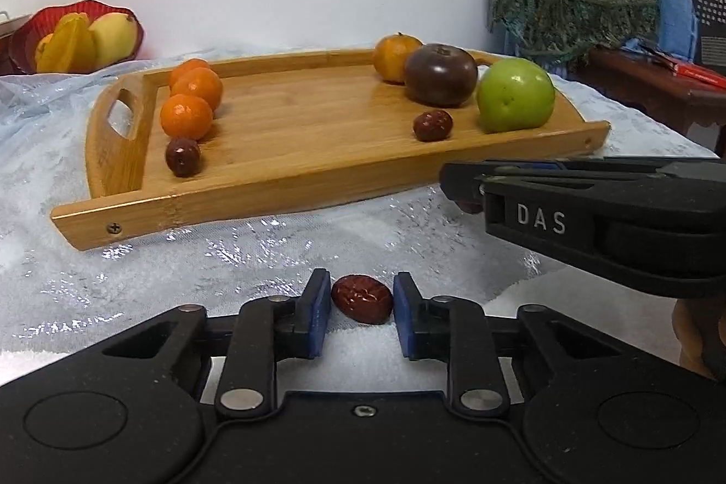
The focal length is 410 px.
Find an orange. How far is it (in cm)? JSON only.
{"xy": [394, 55], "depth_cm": 36.8}
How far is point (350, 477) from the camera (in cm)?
4.5
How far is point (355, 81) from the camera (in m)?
0.390
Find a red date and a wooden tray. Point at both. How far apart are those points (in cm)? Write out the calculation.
Red date: pixel (361, 299), depth ~ 14.1 cm
Wooden tray: pixel (311, 187), depth ~ 20.4 cm
Gap in the image plane ~ 4.6 cm
Depth gap = 20.4 - 14.1 = 6.3 cm
Total distance = sqrt(gap in the image plane**2 + depth gap**2) = sqrt(4.6**2 + 6.3**2) = 7.8 cm
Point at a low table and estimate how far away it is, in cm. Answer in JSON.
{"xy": [667, 89], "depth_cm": 57.0}
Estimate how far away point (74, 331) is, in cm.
13.2
